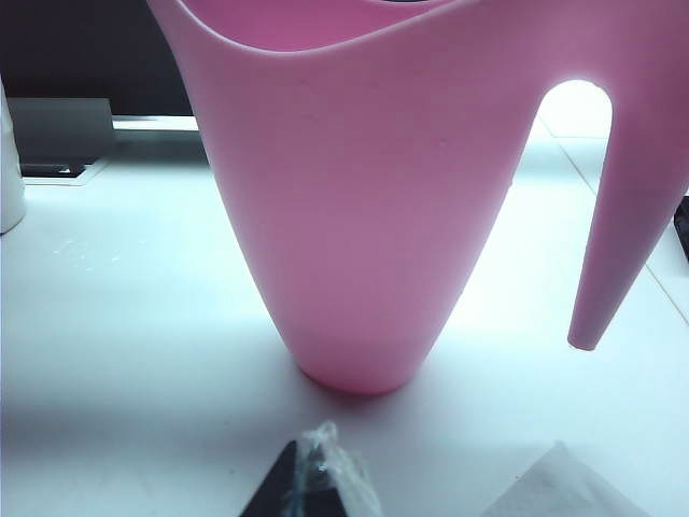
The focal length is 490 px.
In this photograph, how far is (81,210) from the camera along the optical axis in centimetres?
44.9

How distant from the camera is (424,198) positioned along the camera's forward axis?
16.9 centimetres

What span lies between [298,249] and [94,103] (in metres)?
0.458

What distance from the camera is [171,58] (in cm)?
54.0

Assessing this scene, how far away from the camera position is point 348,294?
0.666 feet

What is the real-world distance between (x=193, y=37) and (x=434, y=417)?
21.0cm

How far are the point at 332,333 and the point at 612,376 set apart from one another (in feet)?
0.567

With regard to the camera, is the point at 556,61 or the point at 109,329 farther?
the point at 109,329

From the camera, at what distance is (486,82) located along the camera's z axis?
147mm

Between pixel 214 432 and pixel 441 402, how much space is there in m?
0.121

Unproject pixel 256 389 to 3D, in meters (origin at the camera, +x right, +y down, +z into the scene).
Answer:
(-0.053, 0.075, 0.276)

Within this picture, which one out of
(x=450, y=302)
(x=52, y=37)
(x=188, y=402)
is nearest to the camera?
(x=450, y=302)

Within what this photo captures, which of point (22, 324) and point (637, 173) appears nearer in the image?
point (637, 173)

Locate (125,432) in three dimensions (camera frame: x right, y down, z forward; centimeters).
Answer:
(-11.6, 9.0, 25.3)

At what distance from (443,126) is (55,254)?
35.4cm

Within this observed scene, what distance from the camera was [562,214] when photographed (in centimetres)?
44.0

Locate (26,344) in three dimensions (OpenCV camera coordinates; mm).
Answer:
(-201, 54, 305)

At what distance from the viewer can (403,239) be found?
181 millimetres

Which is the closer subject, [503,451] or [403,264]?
[403,264]

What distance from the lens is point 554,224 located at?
0.425 meters

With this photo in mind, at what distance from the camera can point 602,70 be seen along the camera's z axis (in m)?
0.159

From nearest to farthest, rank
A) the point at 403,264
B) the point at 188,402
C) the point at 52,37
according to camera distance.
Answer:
1. the point at 403,264
2. the point at 188,402
3. the point at 52,37

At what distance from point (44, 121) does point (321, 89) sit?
1.719 ft
